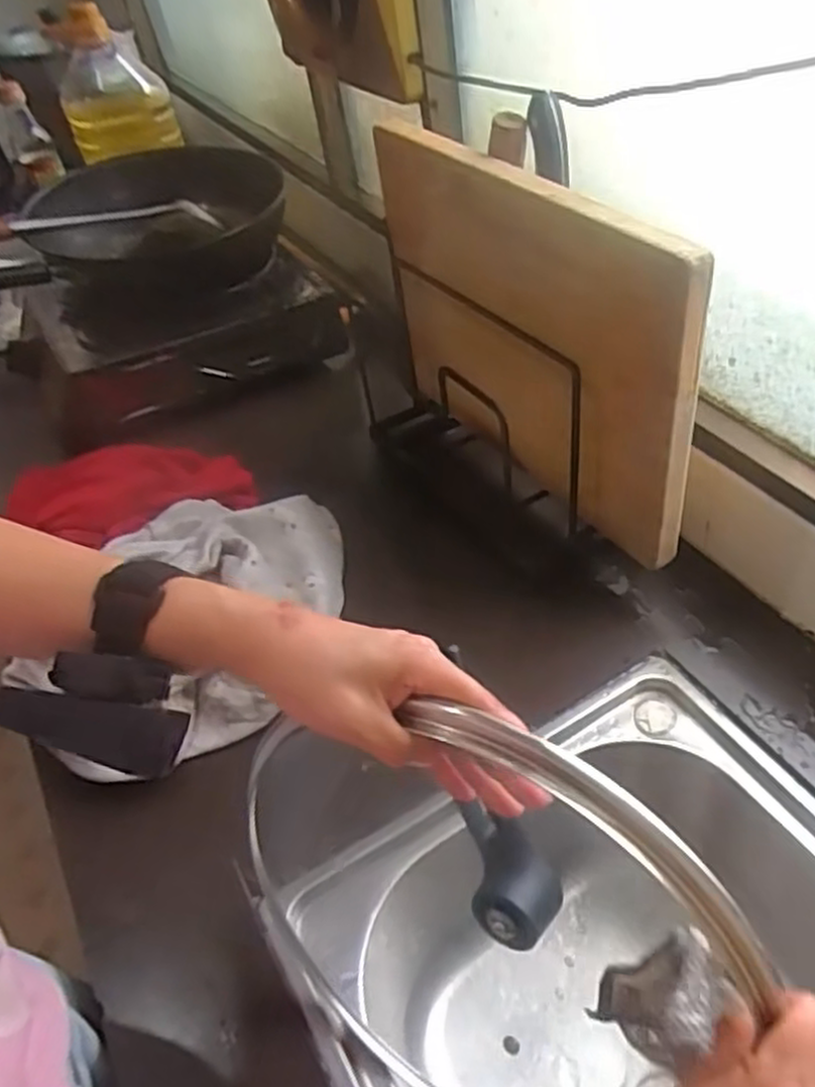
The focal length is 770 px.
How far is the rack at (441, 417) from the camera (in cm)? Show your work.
Opposite edges: (395, 257), (576, 537)
Actual size ≈ 33.0 cm
Size in the image = sqrt((576 - 395)^2 + (537 - 257)^2) = 333 px
Distance from the camera = focal length * actual size / size in the image = 770 * 33.0 / 333 = 76.3 cm
